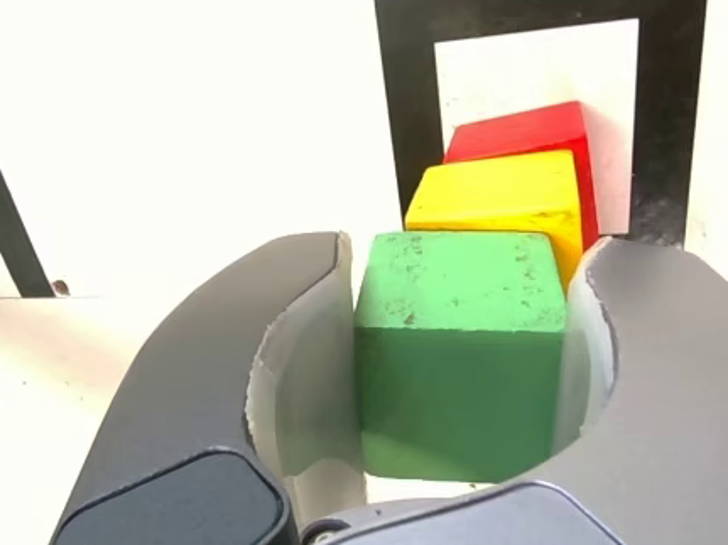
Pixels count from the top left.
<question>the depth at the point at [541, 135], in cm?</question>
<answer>Looks like 19.1 cm.</answer>
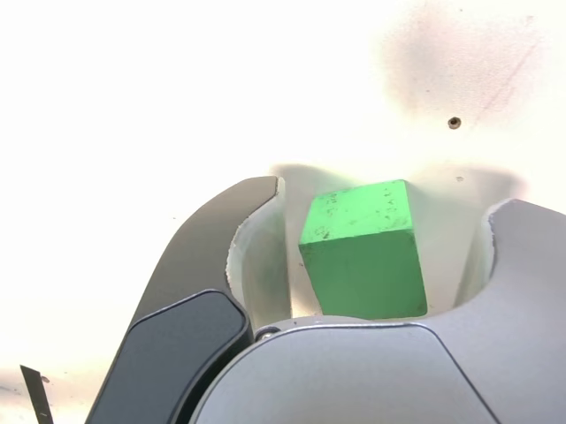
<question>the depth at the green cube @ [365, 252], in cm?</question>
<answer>Looks like 11.8 cm.</answer>
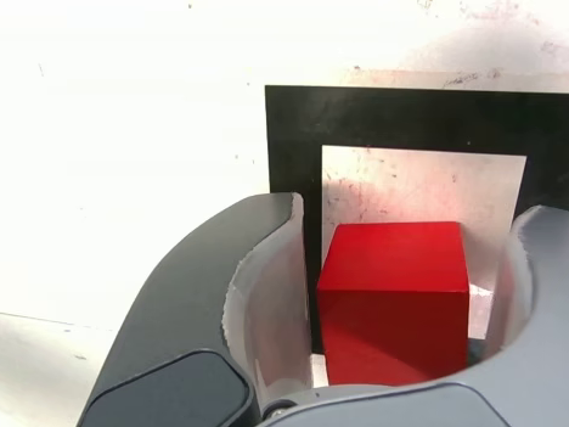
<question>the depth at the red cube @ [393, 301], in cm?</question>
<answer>Looks like 12.2 cm.</answer>
